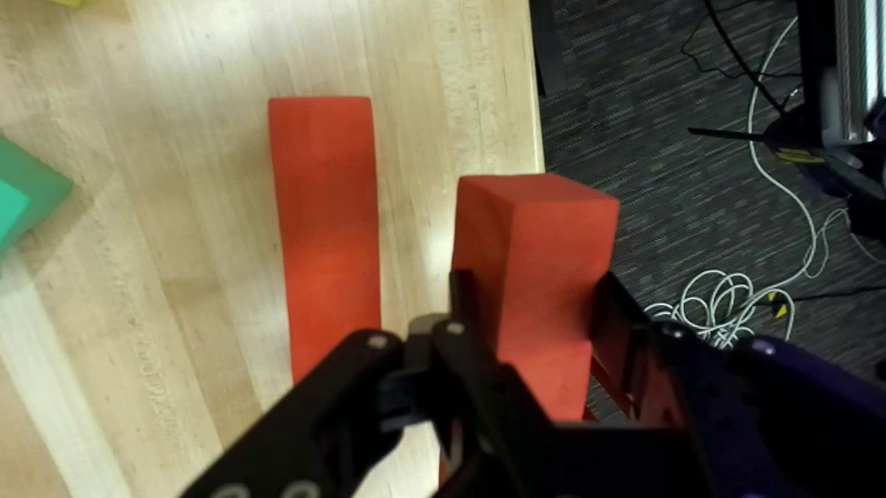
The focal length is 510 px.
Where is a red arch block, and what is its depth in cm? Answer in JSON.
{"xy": [329, 221], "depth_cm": 18.5}
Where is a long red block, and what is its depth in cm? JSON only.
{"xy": [554, 263], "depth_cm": 15.0}
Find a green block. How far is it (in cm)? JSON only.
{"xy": [31, 194], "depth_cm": 19.6}
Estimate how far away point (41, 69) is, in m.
0.214
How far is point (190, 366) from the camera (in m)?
0.267
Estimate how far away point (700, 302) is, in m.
1.606
